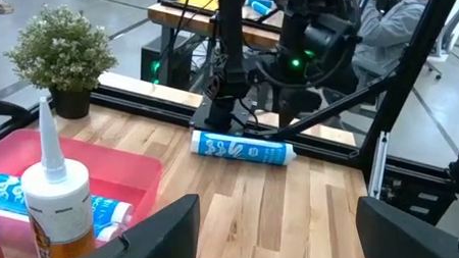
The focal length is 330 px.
1. Determine whether the white nozzle located at (52, 152) is within 5 in of the end-effector fingertips.
[1] Yes
[2] No
2
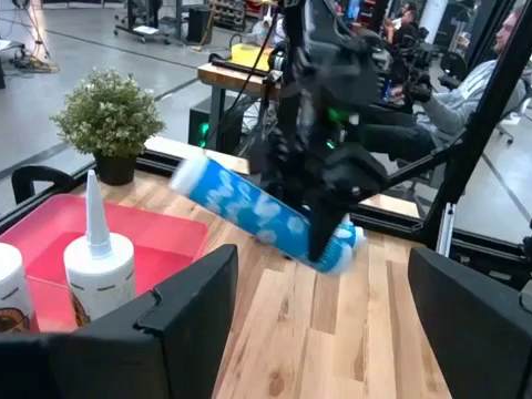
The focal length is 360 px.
2. Determine whether the nozzle located at (98, 228) is within 7 in of the end-effector fingertips.
[1] Yes
[2] No
2
